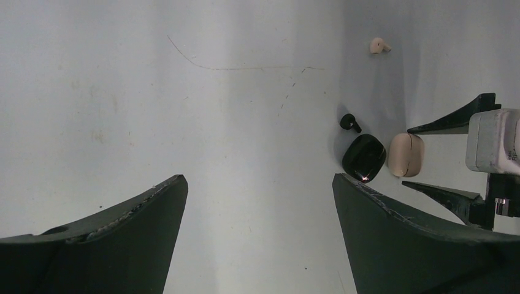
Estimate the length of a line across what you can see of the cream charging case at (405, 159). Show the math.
Physical span ≈ 5.2 cm
Endpoints: (403, 176), (409, 133)
Span in the image = √((409 - 403)² + (176 - 133)²) = 43 px
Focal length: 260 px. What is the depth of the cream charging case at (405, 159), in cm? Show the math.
Distance = focal length × physical span / span in the image = 260 × 5.2 / 43 = 31.4 cm
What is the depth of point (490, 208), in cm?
21.4
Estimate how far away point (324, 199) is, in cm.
30.2
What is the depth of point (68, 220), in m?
0.219
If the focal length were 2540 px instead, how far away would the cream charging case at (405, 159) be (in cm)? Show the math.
Distance = focal length × physical span / span in the image = 2540 × 5.2 / 43 = 307.2 cm
